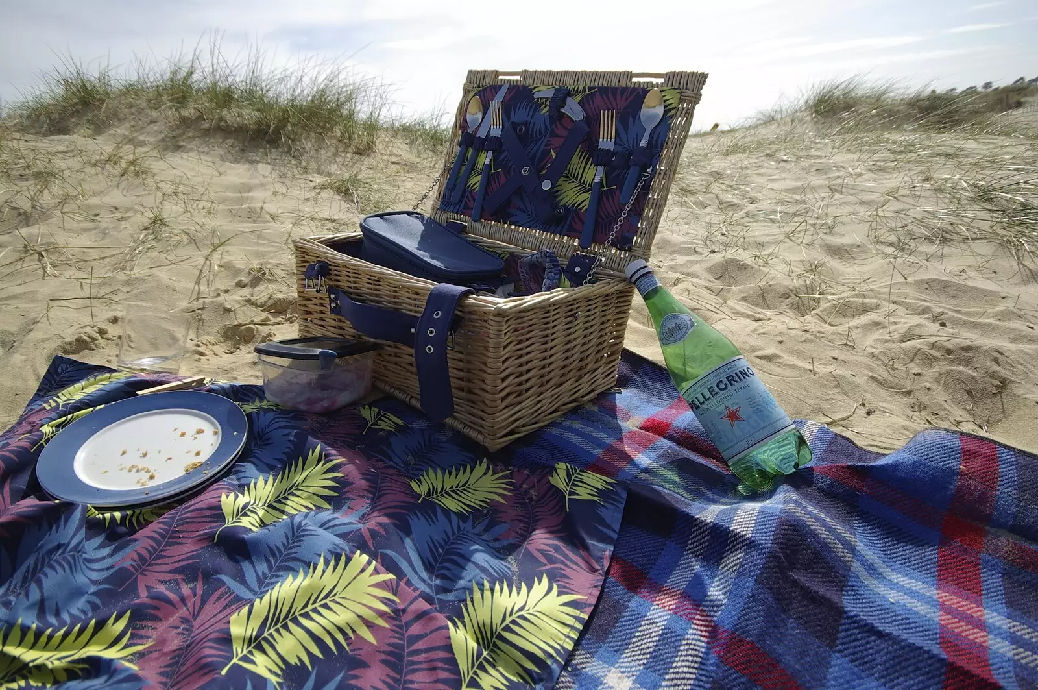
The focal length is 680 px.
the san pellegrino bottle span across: 0.075m
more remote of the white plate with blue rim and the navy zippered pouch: the navy zippered pouch
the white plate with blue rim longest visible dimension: 0.208m
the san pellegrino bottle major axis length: 0.270m
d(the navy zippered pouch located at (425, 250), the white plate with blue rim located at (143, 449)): 0.392m
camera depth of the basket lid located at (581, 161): 0.919m
